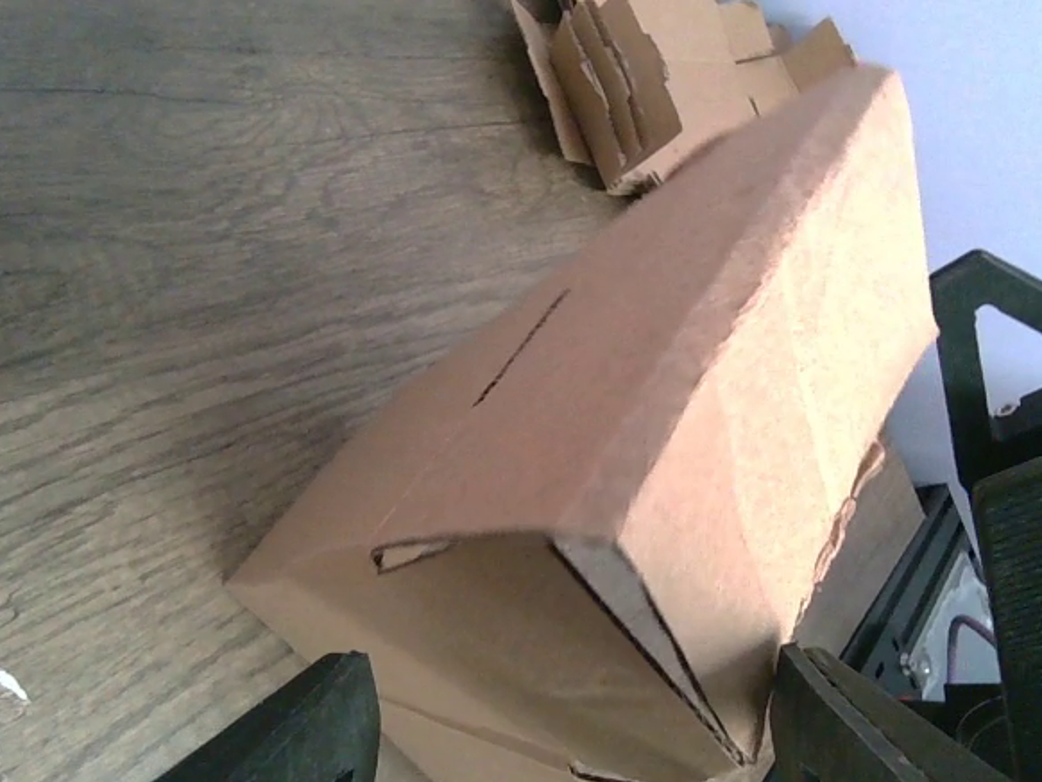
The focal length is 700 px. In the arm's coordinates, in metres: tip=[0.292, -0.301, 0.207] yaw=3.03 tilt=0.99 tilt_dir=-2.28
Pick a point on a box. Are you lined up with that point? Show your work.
Box: pixel (690, 442)
Spot straight below the gripper: (197, 683)
Gap right in the picture ≈ -0.002 m
Gap up in the picture ≈ 0.029 m
Picture right, in the arm's axes = (cos(yaw), sin(yaw)) = (cos(3.03), sin(3.03)) = (-0.994, 0.111)
Picture up, in the arm's axes = (-sin(yaw), cos(yaw)) = (-0.111, -0.994)
Move = gap right · picture right + gap up · picture up = -0.002 · (-0.994, 0.111) + 0.029 · (-0.111, -0.994) = (-0.001, -0.029) m
New position = tip + move = (0.292, -0.301) + (-0.001, -0.029) = (0.291, -0.330) m
Distance to move = √((-0.001)² + (-0.029)²) = 0.029 m
Lined up (within 0.02 m)? 0.029 ≥ 0.02, so no
